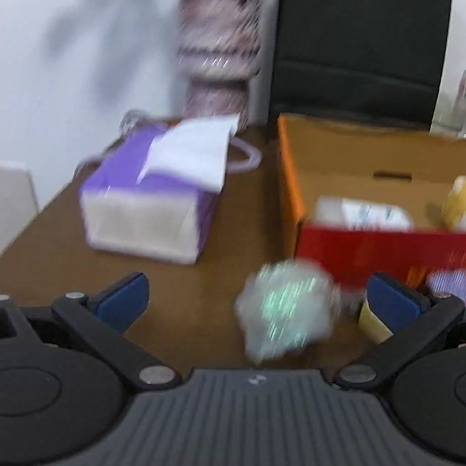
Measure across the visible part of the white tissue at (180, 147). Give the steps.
Actual size ≈ 6.8 cm
Opposite edges: (150, 144), (227, 154)
Apparent size = sqrt((227 - 150)^2 + (154 - 144)^2) = 78 px
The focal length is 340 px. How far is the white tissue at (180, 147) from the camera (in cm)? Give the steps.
Depth = focal length * actual size / apparent size = 340 * 6.8 / 78 = 29.6 cm
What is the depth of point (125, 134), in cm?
49.4
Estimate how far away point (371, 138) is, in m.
0.421
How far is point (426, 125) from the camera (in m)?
0.489
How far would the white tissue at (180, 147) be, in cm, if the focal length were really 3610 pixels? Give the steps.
Depth = focal length * actual size / apparent size = 3610 * 6.8 / 78 = 314.7 cm
